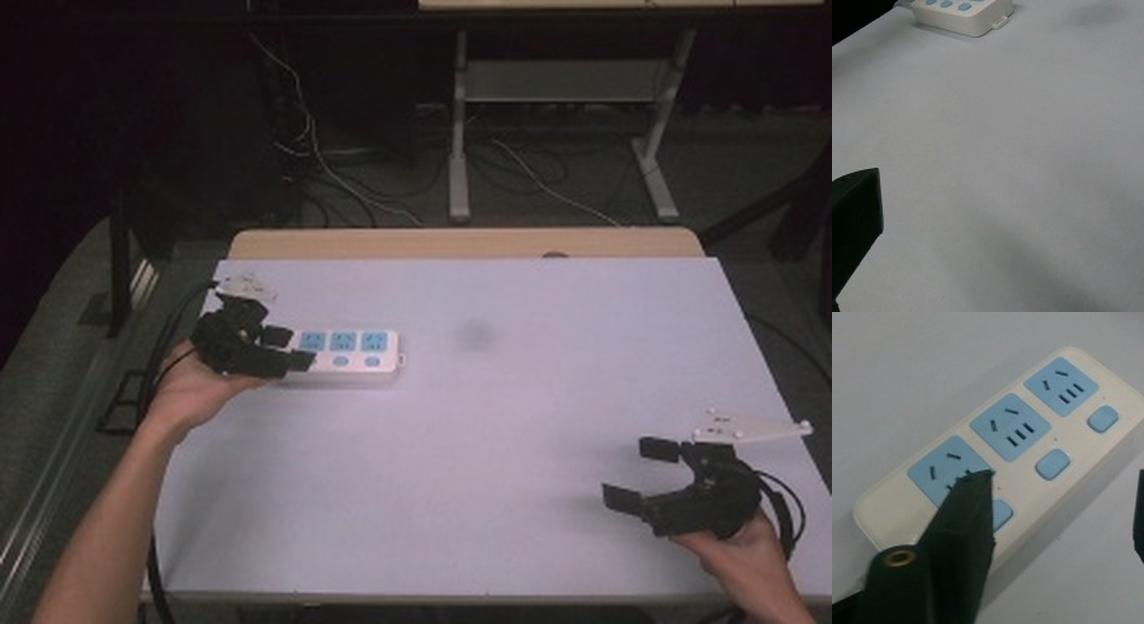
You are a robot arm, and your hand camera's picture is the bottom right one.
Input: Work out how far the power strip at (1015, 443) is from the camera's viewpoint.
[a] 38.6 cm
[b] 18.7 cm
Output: b
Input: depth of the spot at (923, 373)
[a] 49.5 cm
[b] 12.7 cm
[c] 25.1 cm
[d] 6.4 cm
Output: c
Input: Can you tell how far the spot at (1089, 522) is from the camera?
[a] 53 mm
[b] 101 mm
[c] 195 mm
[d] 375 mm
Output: c
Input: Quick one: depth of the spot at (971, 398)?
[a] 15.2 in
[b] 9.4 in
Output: b
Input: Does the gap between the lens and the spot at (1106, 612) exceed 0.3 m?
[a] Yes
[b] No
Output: b
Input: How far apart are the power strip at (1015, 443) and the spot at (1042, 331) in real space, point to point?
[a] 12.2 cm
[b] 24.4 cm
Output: a
